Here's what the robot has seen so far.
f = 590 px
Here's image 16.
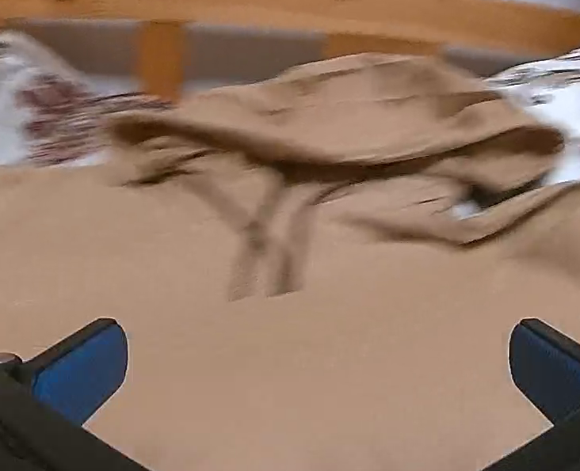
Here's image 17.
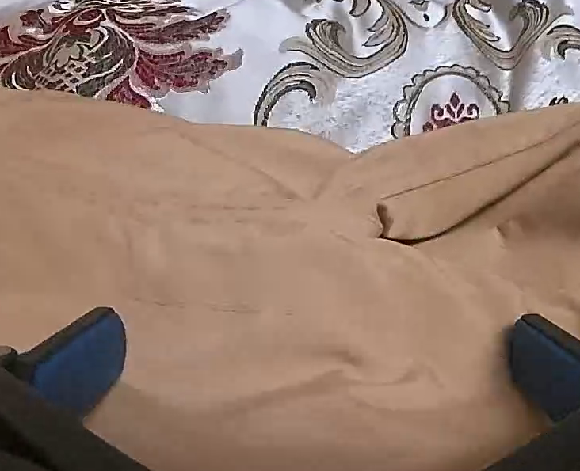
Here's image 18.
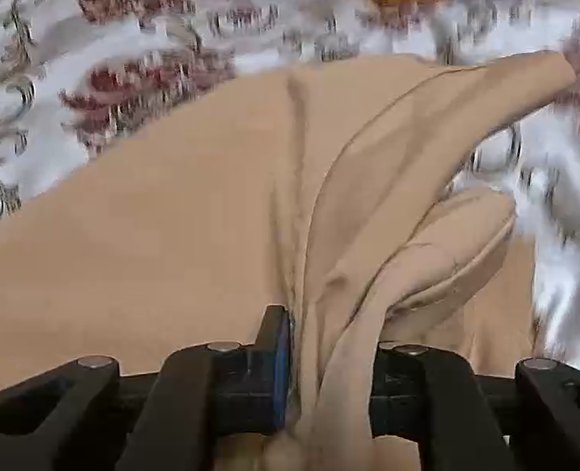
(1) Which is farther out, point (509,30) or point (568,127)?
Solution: point (509,30)
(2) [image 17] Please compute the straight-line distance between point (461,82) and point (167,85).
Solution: 14.5 centimetres
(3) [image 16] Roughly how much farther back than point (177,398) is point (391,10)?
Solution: 24.9 centimetres
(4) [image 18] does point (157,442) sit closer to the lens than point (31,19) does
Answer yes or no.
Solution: yes
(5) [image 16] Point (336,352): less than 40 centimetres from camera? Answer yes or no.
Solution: yes
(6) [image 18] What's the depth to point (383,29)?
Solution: 55.3 centimetres
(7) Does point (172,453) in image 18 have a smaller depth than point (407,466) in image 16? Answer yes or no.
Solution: yes
